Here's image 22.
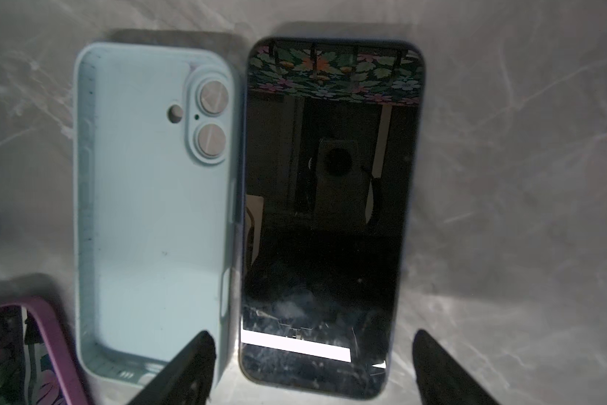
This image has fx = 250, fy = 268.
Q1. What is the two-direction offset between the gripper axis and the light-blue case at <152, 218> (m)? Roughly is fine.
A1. 0.08 to the left, then 0.03 up

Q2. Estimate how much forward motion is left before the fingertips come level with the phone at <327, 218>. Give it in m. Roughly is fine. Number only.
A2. 0.03

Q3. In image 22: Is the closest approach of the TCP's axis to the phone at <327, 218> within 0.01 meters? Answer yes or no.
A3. No.

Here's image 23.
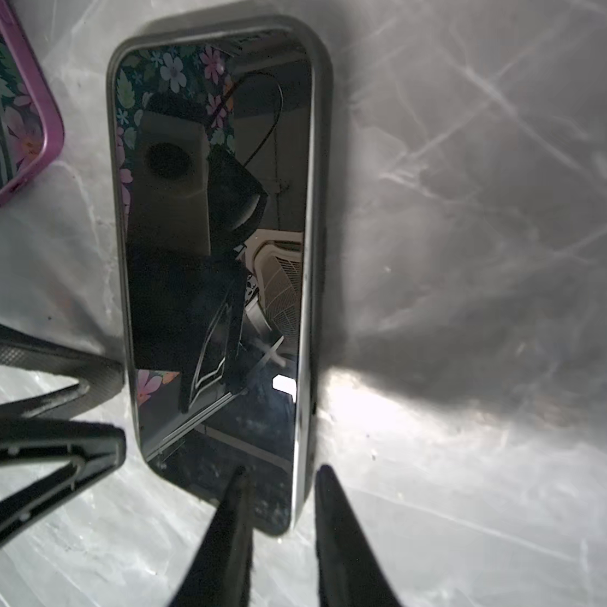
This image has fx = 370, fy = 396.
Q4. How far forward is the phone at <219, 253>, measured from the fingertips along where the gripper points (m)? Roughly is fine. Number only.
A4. 0.04

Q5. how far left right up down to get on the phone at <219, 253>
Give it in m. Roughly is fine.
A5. 0.02 to the left, then 0.04 up

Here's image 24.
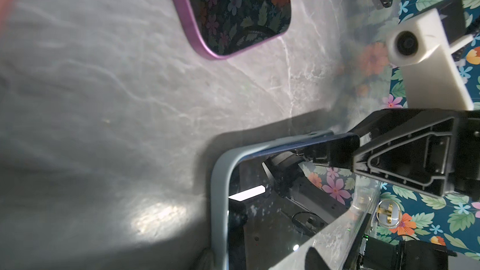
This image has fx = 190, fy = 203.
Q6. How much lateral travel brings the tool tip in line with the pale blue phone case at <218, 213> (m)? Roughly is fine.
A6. 0.02 to the left

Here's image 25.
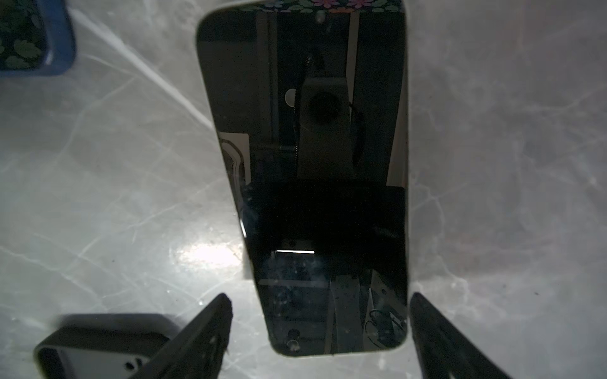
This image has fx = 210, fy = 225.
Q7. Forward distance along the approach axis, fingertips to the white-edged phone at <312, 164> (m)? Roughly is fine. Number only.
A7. 0.02

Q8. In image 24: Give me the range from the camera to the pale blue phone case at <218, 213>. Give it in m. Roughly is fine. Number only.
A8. 0.09

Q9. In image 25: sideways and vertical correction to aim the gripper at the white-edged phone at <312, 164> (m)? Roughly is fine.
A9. 0.00 to the left, then 0.05 up

